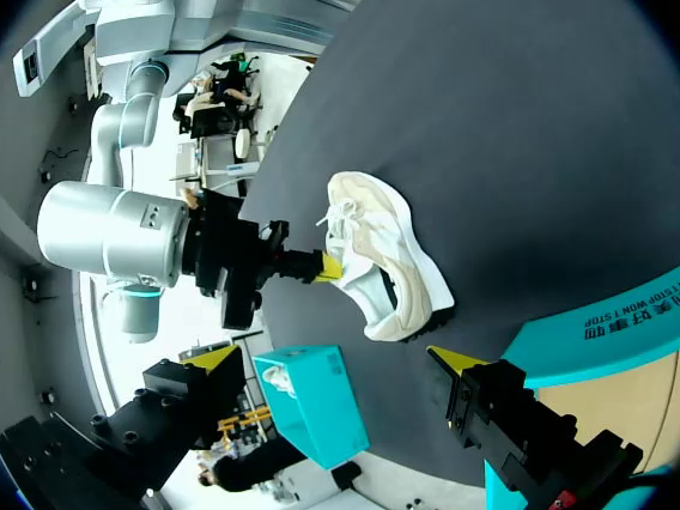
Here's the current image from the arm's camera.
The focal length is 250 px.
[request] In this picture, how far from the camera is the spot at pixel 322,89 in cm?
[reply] 49.4
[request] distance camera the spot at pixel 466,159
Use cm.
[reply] 27.5
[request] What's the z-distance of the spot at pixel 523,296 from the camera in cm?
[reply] 23.4
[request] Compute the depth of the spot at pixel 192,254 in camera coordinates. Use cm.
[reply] 22.1
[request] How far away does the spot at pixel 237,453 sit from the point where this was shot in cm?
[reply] 231.7
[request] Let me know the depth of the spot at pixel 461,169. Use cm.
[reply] 28.3
